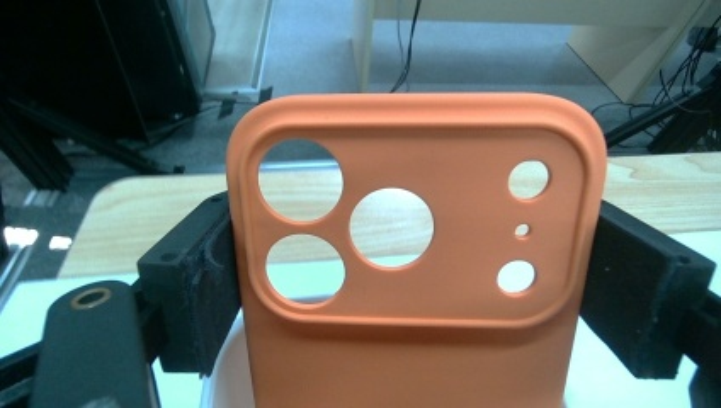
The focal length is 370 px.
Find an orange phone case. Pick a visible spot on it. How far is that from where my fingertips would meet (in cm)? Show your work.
Where the fingertips would meet: pixel (393, 225), depth ≈ 11.2 cm
Orange phone case: pixel (422, 339), depth ≈ 8.5 cm
Forward = object depth − fingertip depth = 8.5 − 11.2 = -2.7 cm
Right of the fingertips ≈ 0.4 cm
Down from the fingertips ≈ 2.5 cm
Distance = √(forward² + right² + down²) = √((-2.7)² + 0.4² + 2.5²) = 3.7 cm
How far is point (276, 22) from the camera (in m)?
1.918
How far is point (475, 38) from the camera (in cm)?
194.3
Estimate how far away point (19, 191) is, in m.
1.083
